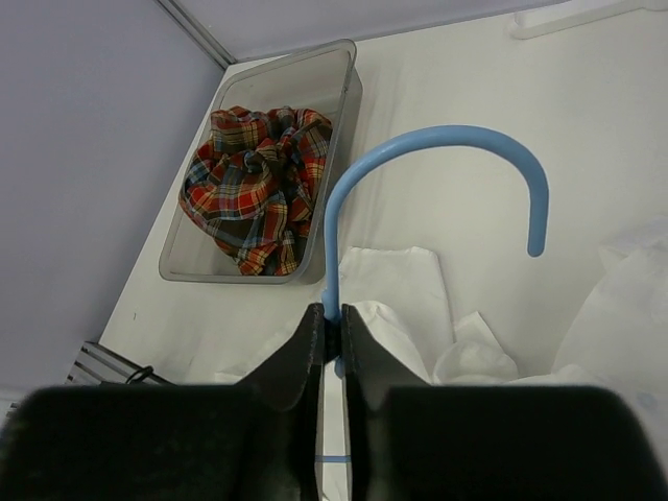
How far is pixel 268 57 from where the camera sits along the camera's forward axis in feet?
3.090

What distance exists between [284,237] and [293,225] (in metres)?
0.022

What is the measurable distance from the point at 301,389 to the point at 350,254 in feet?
1.730

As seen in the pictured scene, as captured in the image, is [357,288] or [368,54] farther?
[368,54]

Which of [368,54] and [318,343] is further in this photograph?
[368,54]

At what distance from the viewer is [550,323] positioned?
439 millimetres

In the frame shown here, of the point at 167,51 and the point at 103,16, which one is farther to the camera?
the point at 167,51

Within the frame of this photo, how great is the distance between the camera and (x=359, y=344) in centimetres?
10.2

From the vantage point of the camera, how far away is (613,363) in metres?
0.372

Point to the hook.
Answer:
[438, 134]

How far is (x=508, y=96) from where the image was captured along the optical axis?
22.60 inches

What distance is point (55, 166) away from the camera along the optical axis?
752 mm

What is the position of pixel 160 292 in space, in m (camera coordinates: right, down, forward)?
(-0.346, 0.073, 0.790)

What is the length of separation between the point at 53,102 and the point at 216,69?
15.50 inches

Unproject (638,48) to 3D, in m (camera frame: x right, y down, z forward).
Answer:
(0.377, -0.259, 0.508)

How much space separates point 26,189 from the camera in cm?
72.1

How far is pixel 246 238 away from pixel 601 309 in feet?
1.476

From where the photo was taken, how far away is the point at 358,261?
1.936ft
